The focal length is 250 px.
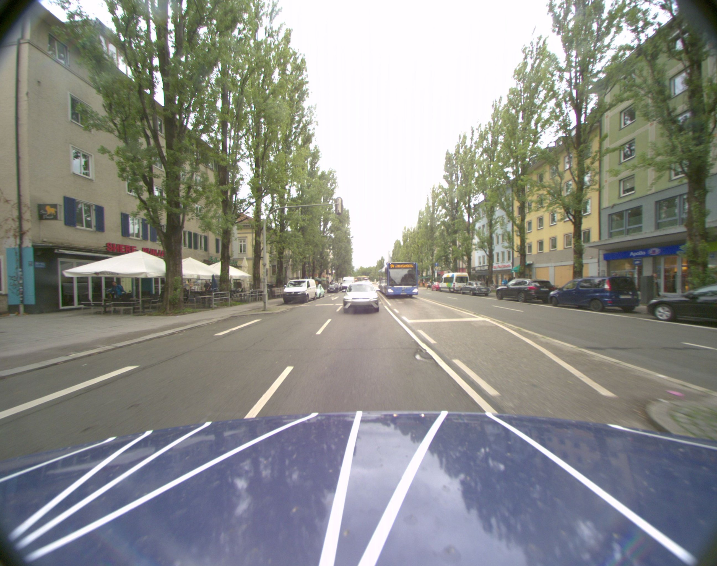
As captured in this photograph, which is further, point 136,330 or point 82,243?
point 82,243

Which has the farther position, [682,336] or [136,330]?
[136,330]

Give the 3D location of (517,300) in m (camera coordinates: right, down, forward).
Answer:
(12.59, 1.21, 20.16)

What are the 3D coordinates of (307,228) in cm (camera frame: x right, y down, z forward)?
(-639, -693, 3047)

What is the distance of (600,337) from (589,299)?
6635 mm

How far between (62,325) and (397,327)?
45.2 feet

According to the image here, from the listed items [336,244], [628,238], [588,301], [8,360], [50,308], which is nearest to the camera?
[8,360]

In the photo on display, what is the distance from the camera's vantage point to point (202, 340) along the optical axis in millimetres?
7767

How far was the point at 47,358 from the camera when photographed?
6.05 m

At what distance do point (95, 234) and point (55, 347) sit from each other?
40.8 ft

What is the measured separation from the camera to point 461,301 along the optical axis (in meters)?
19.8

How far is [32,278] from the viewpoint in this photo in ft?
41.6

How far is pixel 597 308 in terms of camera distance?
11926mm

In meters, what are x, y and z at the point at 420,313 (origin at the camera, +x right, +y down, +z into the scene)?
(2.94, 1.32, 12.21)

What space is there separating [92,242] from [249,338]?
15.6m

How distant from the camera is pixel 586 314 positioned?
11821 millimetres

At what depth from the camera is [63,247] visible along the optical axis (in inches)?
549

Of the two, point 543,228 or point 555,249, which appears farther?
point 543,228

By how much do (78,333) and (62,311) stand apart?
8044 millimetres

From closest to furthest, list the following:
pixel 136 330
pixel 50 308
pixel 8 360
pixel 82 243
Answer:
pixel 8 360
pixel 136 330
pixel 50 308
pixel 82 243

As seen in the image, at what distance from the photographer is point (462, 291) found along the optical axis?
28565 mm

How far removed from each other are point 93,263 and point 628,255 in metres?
38.8

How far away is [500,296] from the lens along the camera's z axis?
19.9 meters
